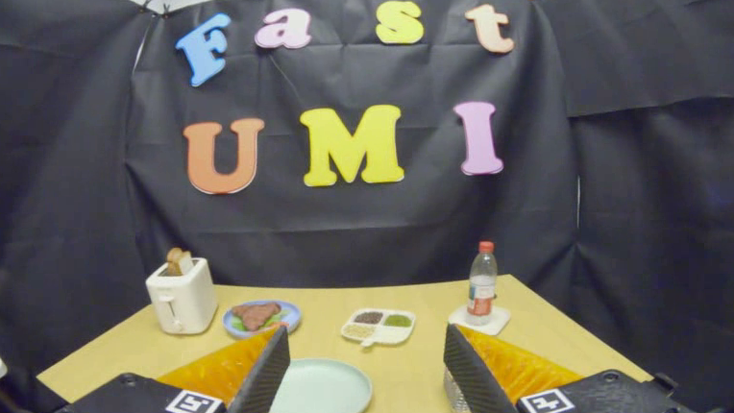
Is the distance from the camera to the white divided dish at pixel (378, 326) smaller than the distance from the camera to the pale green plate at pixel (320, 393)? Nope
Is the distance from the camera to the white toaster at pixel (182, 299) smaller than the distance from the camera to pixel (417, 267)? Yep
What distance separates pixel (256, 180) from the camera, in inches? Roughly 42.5 in from the viewpoint.
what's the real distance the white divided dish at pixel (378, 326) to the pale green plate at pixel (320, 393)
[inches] About 10.8 in.
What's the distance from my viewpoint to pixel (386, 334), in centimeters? Close to 64.8 cm.
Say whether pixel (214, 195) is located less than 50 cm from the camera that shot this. Nope
